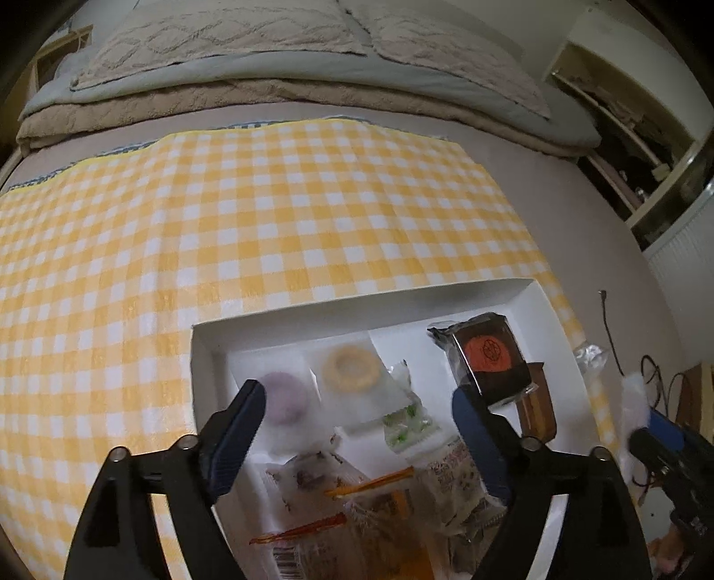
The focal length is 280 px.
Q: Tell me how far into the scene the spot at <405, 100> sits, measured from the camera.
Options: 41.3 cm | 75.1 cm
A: 41.3 cm
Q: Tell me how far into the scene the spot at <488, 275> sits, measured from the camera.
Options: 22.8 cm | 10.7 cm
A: 22.8 cm
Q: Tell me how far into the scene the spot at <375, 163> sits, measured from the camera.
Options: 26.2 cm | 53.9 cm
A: 26.2 cm
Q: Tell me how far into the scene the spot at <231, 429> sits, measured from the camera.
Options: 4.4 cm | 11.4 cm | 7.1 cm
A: 7.1 cm
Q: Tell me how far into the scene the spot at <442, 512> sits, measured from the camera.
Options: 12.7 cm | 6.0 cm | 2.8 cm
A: 12.7 cm
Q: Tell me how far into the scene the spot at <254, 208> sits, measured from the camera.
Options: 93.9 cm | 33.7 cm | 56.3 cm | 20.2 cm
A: 20.2 cm
